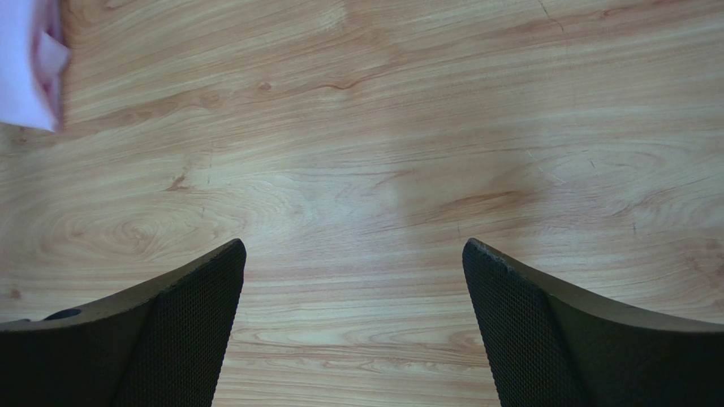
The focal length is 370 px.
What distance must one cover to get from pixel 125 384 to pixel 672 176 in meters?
0.245

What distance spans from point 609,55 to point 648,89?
0.086ft

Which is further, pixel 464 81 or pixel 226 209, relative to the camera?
pixel 226 209

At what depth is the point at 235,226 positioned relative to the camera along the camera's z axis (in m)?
0.282

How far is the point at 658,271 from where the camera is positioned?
7.64 inches

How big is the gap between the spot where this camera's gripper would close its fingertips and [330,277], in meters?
0.118

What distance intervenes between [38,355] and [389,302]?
21.0 centimetres

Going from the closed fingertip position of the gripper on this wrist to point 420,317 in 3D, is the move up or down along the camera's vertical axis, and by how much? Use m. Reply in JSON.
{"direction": "down", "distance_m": 0.060}

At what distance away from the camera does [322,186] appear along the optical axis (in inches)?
9.97

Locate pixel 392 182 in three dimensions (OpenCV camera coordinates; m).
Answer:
(0.022, -0.013, 0.237)

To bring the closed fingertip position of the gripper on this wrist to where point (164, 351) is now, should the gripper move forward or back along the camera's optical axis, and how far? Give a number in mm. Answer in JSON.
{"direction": "back", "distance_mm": 61}

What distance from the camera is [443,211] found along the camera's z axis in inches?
8.98

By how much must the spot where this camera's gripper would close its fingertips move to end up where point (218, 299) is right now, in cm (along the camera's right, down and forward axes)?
(-4.6, 1.6, -2.7)

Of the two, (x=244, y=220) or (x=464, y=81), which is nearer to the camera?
(x=464, y=81)

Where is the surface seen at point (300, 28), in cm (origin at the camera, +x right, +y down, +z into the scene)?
(-3.8, -11.7, 24.4)

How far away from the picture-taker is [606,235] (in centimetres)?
20.0

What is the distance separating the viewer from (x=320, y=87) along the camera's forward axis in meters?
0.245

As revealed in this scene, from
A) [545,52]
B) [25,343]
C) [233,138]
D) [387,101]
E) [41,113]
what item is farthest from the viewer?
[41,113]

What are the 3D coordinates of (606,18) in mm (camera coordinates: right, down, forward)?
(130, -96, 188)

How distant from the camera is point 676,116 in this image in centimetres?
18.3

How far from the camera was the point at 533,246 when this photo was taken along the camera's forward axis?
213 mm

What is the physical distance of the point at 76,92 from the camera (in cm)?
32.1

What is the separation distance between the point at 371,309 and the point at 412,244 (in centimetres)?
5.6

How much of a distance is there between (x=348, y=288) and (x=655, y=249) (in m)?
0.181

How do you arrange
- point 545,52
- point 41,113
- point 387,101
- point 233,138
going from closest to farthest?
1. point 545,52
2. point 387,101
3. point 233,138
4. point 41,113

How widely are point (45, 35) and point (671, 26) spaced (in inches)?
17.49

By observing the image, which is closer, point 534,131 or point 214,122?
point 534,131
